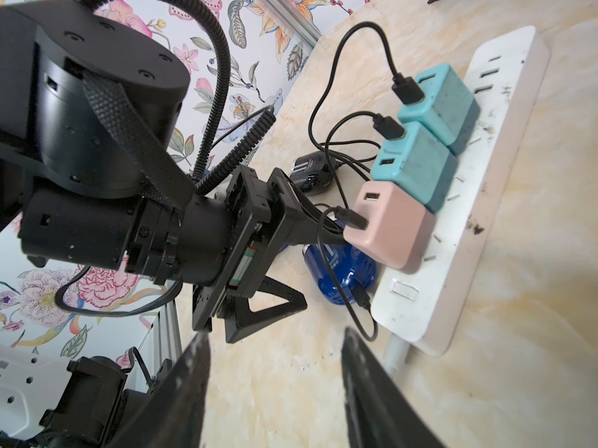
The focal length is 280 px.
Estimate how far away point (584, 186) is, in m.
0.149
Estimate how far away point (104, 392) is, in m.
0.346
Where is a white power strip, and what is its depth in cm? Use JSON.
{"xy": [487, 195], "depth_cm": 17.5}
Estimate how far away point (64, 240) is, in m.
0.129
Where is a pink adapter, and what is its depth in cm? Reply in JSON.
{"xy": [389, 229], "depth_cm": 16.2}
